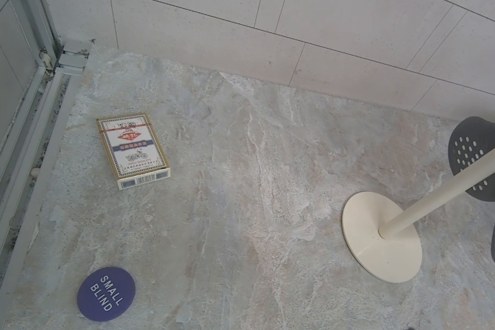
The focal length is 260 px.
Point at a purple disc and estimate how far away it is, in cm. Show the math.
Pixel: (108, 287)
Opposite edges: (88, 276), (124, 312)
Size in the image = √((124 − 88)² + (312 − 276)²) = 51 px
Real size ≈ 4.8 cm
Depth = focal length × real size ÷ size in the image = 260 × 4.8 ÷ 51 = 24.5 cm
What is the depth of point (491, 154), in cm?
25.4
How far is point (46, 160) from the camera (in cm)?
30.0
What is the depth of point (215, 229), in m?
0.321
